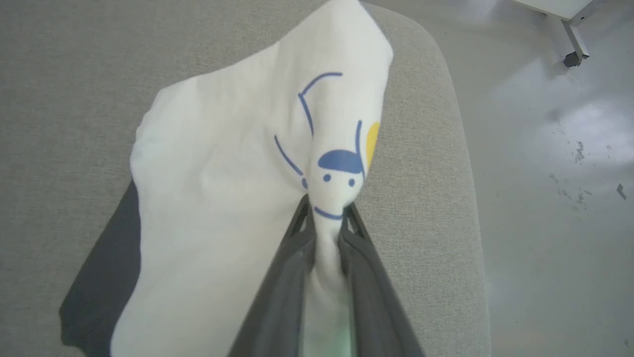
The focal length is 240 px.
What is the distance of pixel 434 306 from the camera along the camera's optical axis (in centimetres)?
20.2

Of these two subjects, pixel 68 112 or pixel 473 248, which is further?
pixel 473 248

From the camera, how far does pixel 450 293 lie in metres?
0.210

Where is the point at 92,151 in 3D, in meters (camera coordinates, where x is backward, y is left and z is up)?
(-0.172, 0.162, 0.020)

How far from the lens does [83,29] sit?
0.663ft

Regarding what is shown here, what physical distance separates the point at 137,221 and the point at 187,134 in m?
0.067

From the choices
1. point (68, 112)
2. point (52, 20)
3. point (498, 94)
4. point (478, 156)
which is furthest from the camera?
point (498, 94)

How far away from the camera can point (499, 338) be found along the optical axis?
0.554 m

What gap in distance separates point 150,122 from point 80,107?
72mm

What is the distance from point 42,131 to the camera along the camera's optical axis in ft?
0.554

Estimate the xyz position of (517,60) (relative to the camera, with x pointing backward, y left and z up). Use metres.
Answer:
(-0.891, -0.766, 0.448)

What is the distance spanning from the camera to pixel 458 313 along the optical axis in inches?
8.10

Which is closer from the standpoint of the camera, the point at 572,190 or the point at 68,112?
the point at 68,112

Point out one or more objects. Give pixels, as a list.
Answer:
- garment [223, 173]

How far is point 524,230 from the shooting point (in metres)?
0.661

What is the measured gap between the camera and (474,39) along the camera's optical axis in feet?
2.898

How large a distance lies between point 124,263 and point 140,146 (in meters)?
0.076

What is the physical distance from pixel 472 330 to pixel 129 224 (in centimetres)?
28.0
